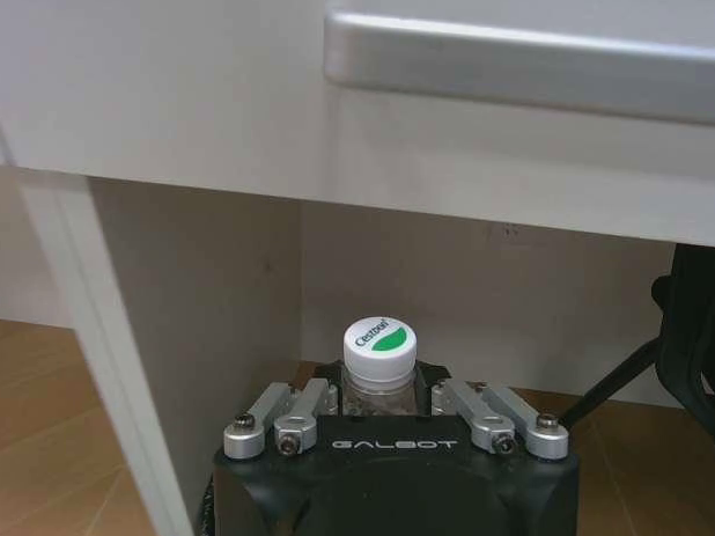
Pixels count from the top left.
Is it the spot at column 14, row 219 or the spot at column 95, row 307 that's farther from the camera? Answer: The spot at column 14, row 219.
If I drew a straight line from the spot at column 516, row 314 to the spot at column 14, row 219, how long would it be? Answer: Roughly 36.9 inches.
What's the depth to the spot at column 575, row 409? Answer: Roughly 28.5 inches.
between the spot at column 516, row 314 and the spot at column 207, row 354 which is further from camera Answer: The spot at column 516, row 314.
How far back from the lens is the spot at column 353, row 126? Answer: Roughly 6.8 inches.
What's the camera's distance to the spot at column 251, row 310? Answer: Roughly 20.9 inches.
